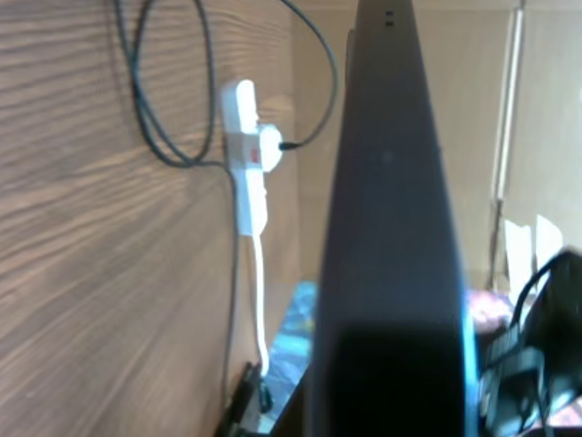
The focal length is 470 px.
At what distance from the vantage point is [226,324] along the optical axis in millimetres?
619

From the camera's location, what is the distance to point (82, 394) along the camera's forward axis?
13.47 inches

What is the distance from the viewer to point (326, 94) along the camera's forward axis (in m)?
0.962

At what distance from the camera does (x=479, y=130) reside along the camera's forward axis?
0.911m

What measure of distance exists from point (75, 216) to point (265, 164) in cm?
29.1

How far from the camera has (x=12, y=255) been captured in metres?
0.279

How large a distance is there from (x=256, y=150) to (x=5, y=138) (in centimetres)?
33.4

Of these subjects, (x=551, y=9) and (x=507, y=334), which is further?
(x=551, y=9)

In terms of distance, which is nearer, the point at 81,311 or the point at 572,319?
the point at 572,319

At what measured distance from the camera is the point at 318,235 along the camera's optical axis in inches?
41.79

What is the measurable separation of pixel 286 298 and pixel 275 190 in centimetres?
24.0

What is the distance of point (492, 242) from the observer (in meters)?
0.978

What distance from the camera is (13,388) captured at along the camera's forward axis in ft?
0.929

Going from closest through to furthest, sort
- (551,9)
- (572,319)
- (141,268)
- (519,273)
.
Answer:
1. (572,319)
2. (141,268)
3. (551,9)
4. (519,273)

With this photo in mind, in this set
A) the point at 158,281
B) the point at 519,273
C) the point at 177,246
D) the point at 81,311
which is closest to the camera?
the point at 81,311

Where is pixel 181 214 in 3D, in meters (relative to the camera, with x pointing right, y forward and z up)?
(-0.106, 0.481, 0.004)

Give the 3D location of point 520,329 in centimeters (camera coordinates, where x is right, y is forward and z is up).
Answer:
(16.1, 31.0, -7.8)

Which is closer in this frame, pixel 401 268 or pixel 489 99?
pixel 401 268

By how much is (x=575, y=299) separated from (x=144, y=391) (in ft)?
1.154

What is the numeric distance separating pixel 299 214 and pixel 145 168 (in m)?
0.657

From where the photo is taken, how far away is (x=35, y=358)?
298mm

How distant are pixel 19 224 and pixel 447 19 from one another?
82.9cm

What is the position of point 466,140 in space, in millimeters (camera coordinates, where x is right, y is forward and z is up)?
(361, 923, 162)
